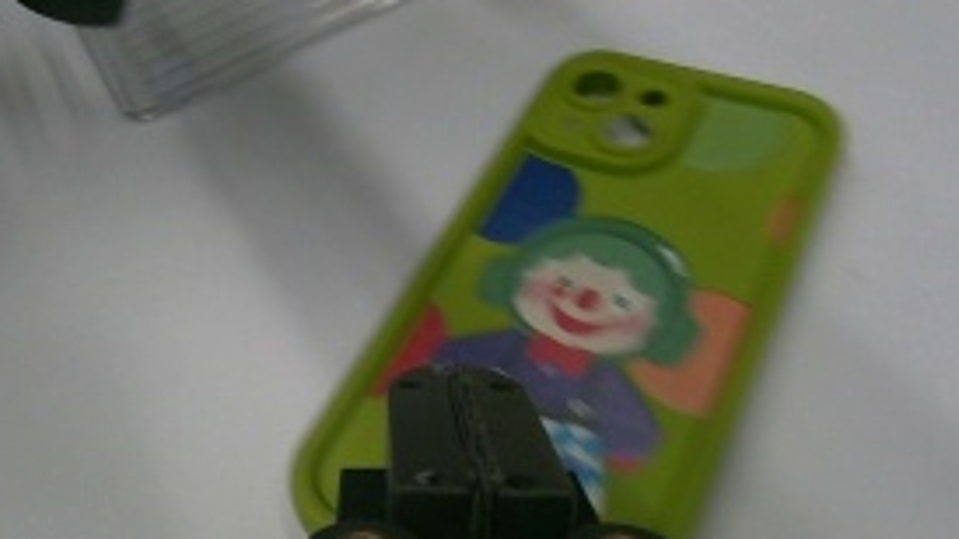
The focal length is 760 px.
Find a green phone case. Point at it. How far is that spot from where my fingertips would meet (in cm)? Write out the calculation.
Where the fingertips would meet: pixel (434, 411), depth ≈ 11.2 cm
Green phone case: pixel (603, 278), depth ≈ 16.8 cm
Ahead = object depth - fingertip depth = 16.8 - 11.2 = 5.6 cm
Right of the fingertips ≈ 4.2 cm
Down from the fingertips ≈ -2.6 cm
Distance = sqrt(ahead^2 + right^2 + down^2) = sqrt(5.6^2 + 4.2^2 + (-2.6)^2) = 7.5 cm
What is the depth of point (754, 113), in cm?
18.6
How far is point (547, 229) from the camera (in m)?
0.178
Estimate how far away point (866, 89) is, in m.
0.199
